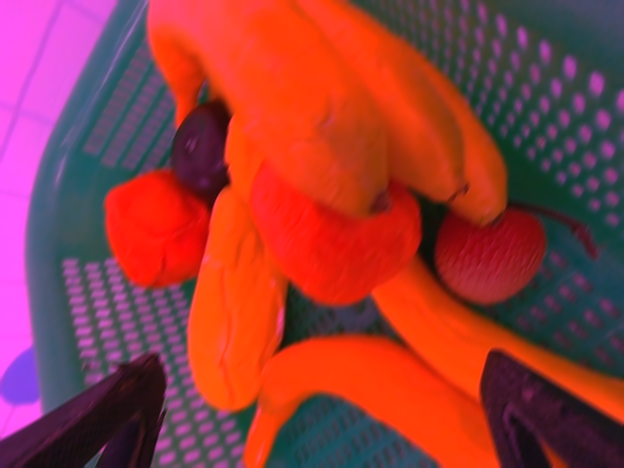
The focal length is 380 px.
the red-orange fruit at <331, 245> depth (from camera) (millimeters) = 112
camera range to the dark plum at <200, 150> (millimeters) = 210
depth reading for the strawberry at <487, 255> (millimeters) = 134
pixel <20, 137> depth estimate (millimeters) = 250
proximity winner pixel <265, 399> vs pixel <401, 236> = pixel <401, 236>
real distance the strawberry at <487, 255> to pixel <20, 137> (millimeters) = 290
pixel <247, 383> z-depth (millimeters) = 201
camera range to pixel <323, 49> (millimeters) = 104
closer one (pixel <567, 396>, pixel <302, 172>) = pixel <567, 396>
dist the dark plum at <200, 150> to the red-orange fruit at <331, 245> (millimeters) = 130
